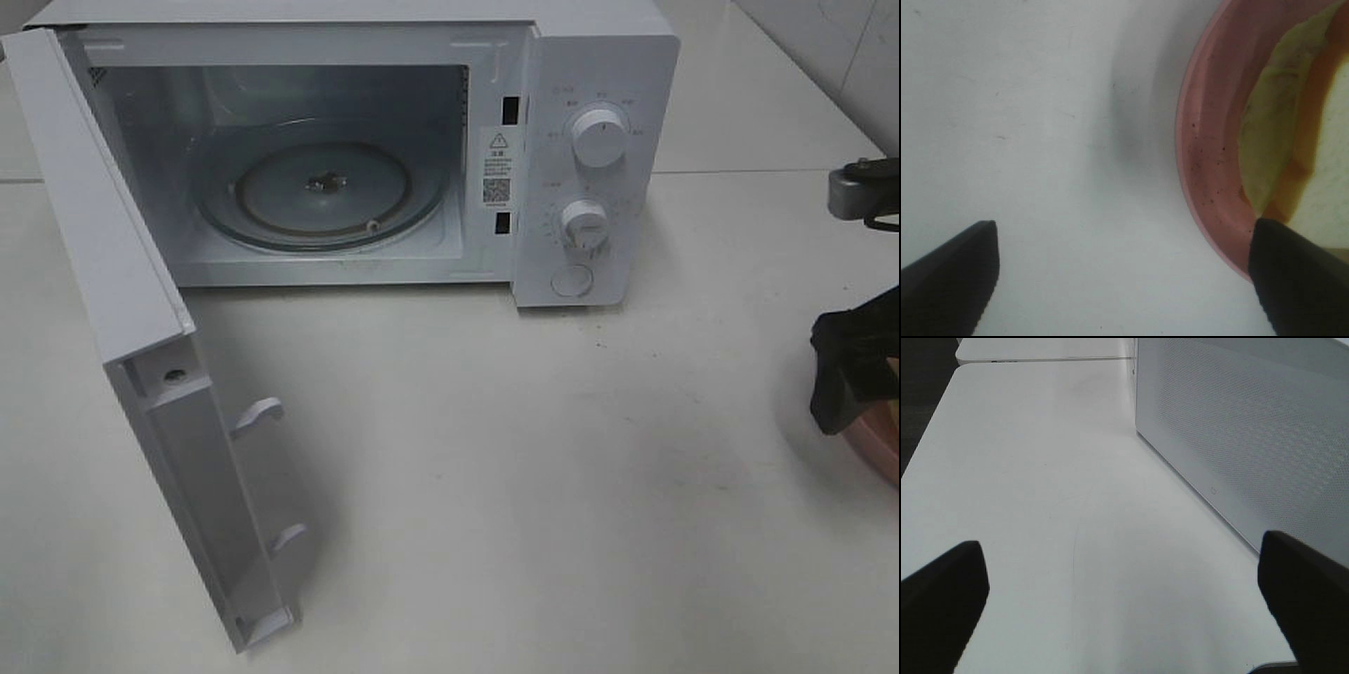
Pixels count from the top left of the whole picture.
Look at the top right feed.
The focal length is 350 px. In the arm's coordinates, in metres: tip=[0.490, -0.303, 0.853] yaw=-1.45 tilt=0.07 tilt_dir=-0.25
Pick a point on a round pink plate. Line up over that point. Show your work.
Round pink plate: pixel (1209, 154)
Where the gripper would land: (1117, 158)
Error right in the picture ≈ 0.055 m
Error up in the picture ≈ 0.004 m
Picture right, in the arm's axes = (cos(yaw), sin(yaw)) = (cos(-1.45), sin(-1.45)) = (0.121, -0.993)
Picture up, in the arm's axes = (-sin(yaw), cos(yaw)) = (0.993, 0.121)
Move = error right · picture right + error up · picture up = 0.055 · (0.121, -0.993) + 0.004 · (0.993, 0.121) = (0.011, -0.054) m
Target = tip + move = (0.490, -0.303) + (0.011, -0.054) = (0.501, -0.357) m
Distance to move = √(0.011² + (-0.054)²) = 0.055 m
Lined up before the move (within 0.02 m)? 0.055 ≥ 0.02, so no
